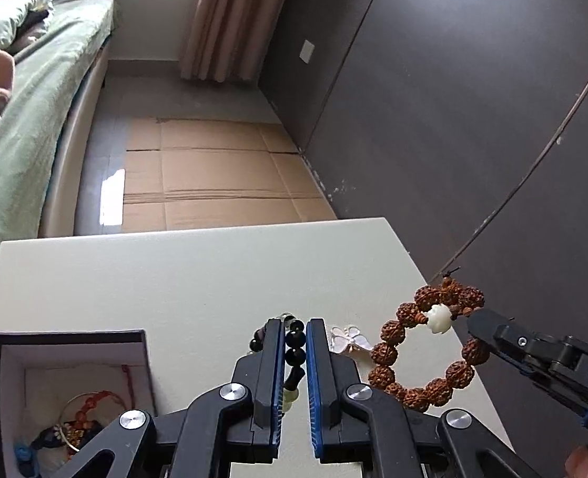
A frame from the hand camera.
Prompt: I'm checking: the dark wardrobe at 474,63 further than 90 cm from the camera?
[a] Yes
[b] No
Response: [b] No

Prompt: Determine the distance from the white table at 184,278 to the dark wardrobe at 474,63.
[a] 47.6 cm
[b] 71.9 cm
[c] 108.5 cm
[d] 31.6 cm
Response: [b] 71.9 cm

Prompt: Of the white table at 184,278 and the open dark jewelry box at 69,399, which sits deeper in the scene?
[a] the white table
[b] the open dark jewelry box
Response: [a] the white table

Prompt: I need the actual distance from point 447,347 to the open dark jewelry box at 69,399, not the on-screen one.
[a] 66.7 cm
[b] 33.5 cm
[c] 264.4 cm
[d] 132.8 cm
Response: [b] 33.5 cm

